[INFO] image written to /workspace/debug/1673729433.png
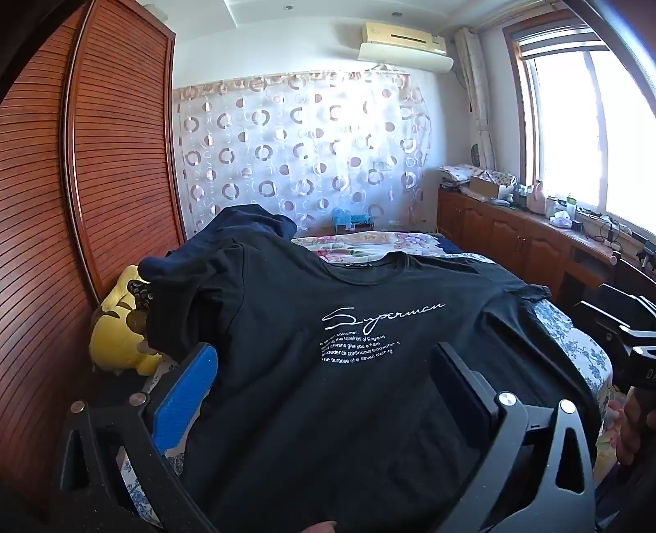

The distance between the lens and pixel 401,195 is 211 centimeters.
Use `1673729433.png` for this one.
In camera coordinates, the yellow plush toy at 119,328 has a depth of 49 centimeters.
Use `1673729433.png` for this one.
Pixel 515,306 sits 34 centimeters from the camera.
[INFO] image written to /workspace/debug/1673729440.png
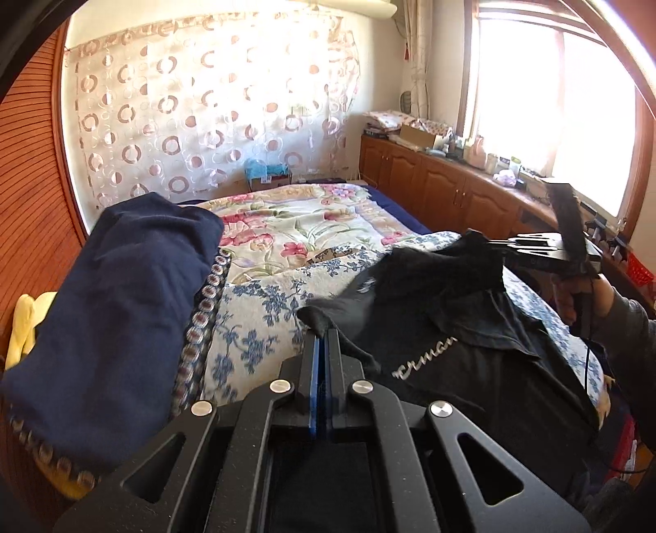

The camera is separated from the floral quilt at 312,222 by 106 centimeters.
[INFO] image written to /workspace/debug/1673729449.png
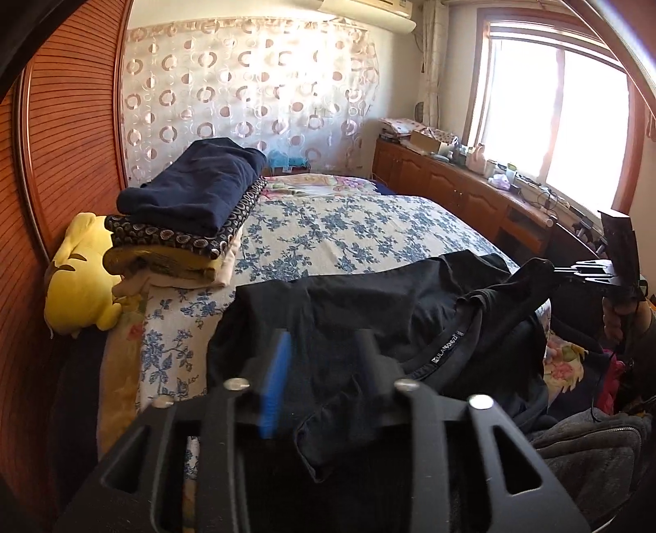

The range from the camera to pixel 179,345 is 23 centimeters.
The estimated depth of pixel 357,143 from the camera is 212 centimeters.
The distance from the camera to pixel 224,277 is 30 centimeters.
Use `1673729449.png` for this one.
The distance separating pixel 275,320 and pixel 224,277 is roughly 11 centimeters.
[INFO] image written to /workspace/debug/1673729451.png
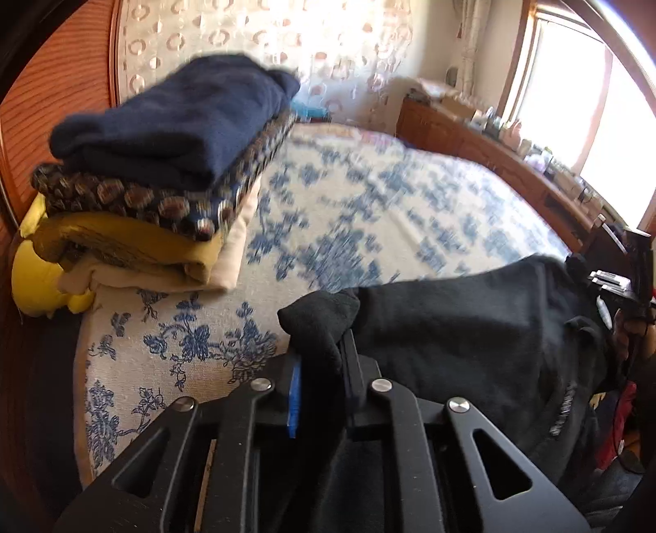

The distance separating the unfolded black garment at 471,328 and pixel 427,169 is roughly 31 centimeters.
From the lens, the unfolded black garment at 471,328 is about 14 centimeters away.
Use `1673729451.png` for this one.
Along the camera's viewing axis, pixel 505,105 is 121 centimeters out.
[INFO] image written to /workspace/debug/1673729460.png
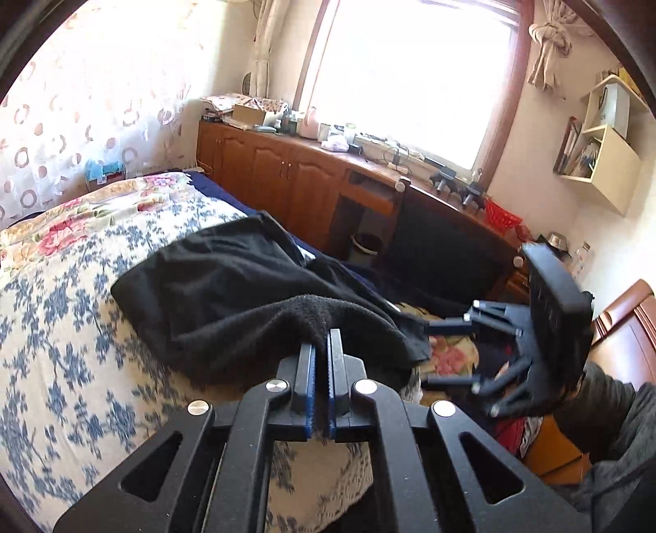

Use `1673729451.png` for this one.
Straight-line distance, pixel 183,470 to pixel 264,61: 208 centimeters.
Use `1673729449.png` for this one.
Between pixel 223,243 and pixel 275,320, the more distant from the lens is pixel 223,243.
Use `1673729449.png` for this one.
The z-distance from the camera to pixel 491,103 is 134 centimeters.
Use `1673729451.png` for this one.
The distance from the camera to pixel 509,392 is 11 centimeters.
